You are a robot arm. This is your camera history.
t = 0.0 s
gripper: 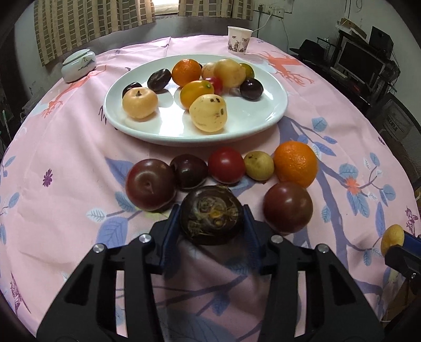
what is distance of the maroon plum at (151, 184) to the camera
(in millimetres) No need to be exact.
104 mm.

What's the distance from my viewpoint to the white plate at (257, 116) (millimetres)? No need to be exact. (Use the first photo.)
192 mm.

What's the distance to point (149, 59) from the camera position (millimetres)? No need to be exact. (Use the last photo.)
349 mm.

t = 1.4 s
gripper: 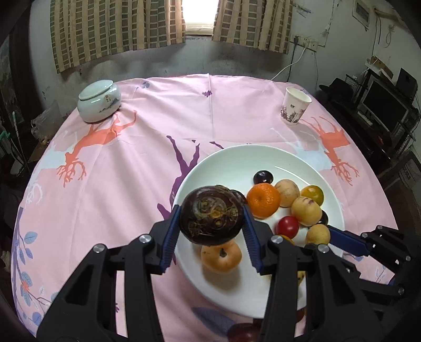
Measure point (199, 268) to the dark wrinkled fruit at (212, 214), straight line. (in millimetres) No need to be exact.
101 mm.

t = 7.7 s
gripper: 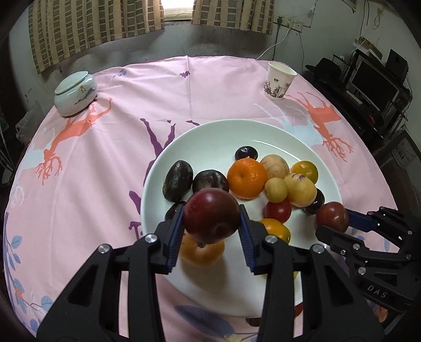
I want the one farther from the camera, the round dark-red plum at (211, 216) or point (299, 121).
Point (299, 121).

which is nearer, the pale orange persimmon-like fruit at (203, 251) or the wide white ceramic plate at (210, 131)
The pale orange persimmon-like fruit.

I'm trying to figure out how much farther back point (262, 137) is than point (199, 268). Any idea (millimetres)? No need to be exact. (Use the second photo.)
176 mm.

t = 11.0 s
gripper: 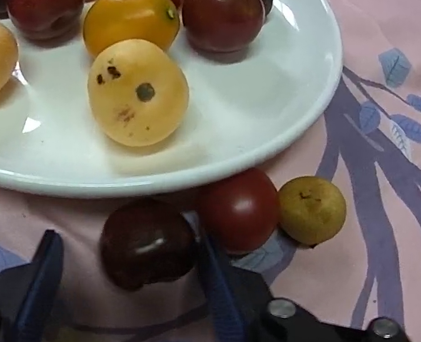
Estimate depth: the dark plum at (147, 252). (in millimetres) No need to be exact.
108 mm.

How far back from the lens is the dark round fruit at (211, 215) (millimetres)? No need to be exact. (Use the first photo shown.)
100 mm.

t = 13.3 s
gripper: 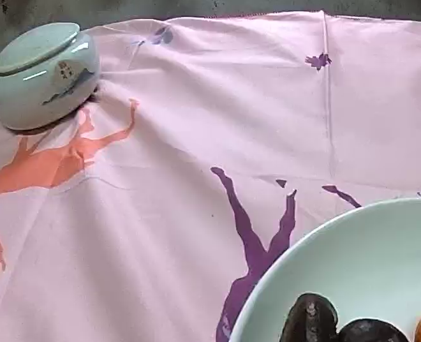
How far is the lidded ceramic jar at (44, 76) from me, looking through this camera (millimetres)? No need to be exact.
378 mm.

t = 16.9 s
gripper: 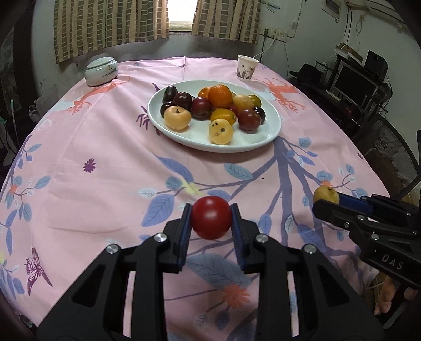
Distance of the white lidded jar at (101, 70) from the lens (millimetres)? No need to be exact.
387 mm.

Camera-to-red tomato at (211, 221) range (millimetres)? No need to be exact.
101 mm.

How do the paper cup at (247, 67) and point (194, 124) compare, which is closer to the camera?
Point (194, 124).

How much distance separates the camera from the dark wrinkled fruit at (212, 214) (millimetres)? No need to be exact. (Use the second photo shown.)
101 mm.

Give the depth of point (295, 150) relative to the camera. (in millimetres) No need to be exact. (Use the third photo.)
229 mm.

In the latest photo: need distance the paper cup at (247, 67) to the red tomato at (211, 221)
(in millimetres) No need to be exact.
515 mm.

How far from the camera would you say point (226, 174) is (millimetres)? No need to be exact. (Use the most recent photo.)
224 mm.

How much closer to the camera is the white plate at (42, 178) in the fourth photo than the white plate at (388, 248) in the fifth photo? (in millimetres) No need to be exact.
116 mm.

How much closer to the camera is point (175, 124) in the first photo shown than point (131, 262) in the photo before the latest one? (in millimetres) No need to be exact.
67 mm.

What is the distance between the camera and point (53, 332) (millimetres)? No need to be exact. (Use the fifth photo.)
222 mm.

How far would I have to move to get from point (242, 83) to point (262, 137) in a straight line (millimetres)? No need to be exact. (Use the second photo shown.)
282 mm.

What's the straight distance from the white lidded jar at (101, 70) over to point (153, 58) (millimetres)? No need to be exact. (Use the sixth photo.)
727 mm.

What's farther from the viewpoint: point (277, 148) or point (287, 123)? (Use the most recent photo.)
Point (287, 123).

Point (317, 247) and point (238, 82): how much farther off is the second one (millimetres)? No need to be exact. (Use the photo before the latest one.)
200 mm.

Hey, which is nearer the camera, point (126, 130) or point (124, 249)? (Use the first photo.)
Point (124, 249).

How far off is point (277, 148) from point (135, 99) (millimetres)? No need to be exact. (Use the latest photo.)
325 mm.

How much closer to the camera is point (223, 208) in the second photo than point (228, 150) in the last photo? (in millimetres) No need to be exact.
109 mm.

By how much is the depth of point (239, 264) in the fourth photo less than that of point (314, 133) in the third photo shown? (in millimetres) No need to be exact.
144 mm.

